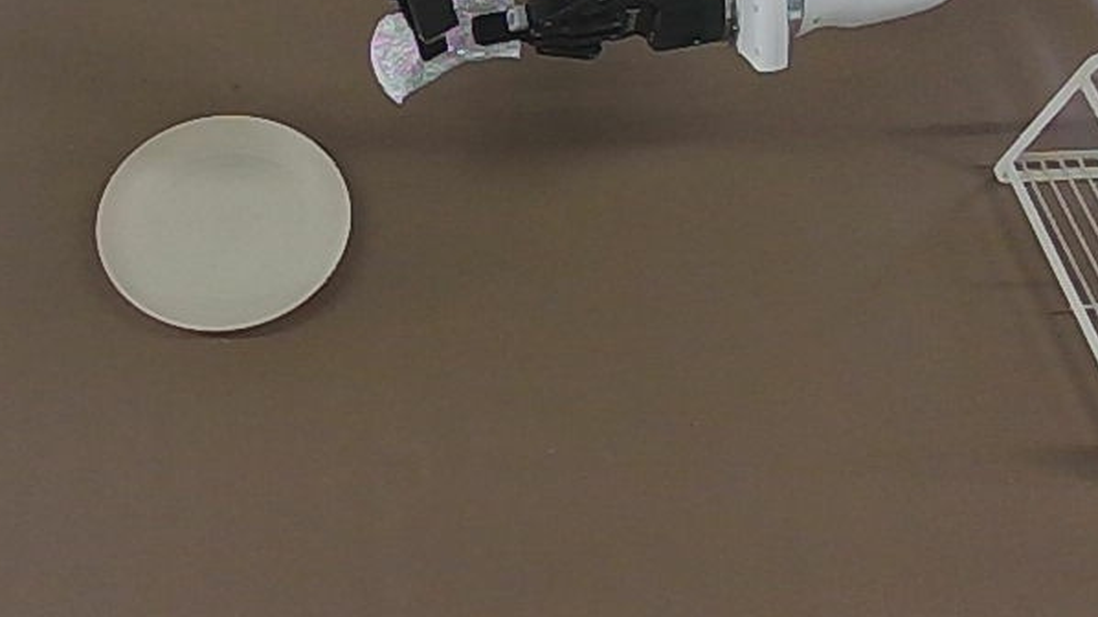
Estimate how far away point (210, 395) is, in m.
0.94
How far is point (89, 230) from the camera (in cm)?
101.3
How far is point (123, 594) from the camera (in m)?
0.84
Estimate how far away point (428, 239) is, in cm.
102.9
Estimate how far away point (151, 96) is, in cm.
111.8
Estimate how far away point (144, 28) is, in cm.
117.3
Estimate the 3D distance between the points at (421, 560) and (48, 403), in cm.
33.0
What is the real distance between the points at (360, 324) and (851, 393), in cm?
41.6
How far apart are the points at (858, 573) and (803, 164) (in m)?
0.38
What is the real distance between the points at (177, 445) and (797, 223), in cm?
59.1
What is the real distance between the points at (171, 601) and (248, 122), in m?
0.44
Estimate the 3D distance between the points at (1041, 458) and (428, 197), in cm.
55.3
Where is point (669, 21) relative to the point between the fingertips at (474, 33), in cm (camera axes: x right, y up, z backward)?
13.6, 0.5, 3.7
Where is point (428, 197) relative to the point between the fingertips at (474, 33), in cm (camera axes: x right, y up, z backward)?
-2.6, -12.9, -21.3
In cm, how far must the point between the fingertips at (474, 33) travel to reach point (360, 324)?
28.5
